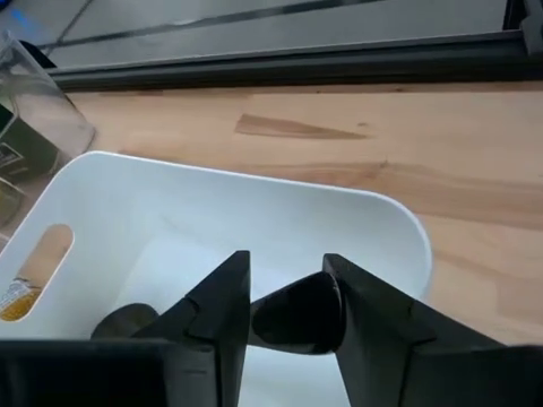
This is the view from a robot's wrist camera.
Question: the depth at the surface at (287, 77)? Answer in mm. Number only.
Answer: 292

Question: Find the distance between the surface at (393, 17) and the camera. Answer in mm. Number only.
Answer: 1594

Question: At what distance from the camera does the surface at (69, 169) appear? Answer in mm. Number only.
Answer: 203

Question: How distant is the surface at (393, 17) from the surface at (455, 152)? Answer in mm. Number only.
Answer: 1627

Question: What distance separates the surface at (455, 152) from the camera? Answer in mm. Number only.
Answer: 215

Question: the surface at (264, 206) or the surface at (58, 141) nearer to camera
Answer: surface at (264, 206)

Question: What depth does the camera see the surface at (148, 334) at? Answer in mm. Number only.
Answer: 60

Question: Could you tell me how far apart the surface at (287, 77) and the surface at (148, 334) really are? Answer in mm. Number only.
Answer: 264

